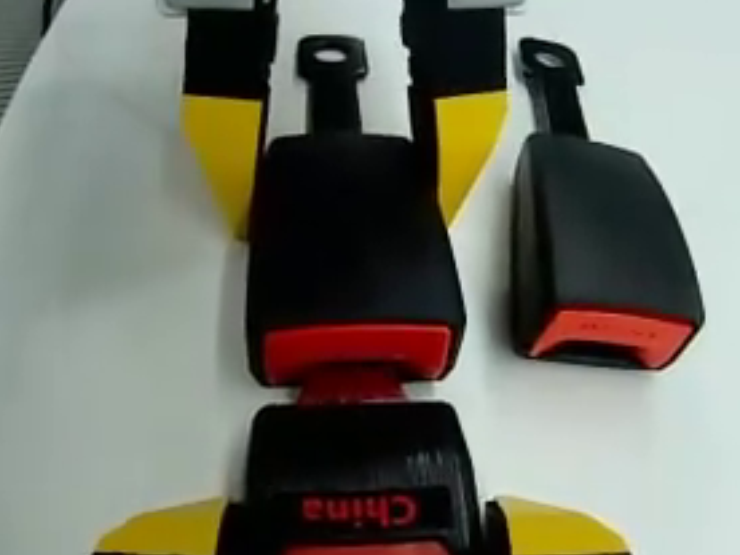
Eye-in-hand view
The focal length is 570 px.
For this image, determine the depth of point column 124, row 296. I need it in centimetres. 16.1 cm.
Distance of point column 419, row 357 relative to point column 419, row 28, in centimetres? 8.6 cm.
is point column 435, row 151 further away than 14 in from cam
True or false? False.
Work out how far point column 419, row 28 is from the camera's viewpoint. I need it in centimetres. 14.0 cm.
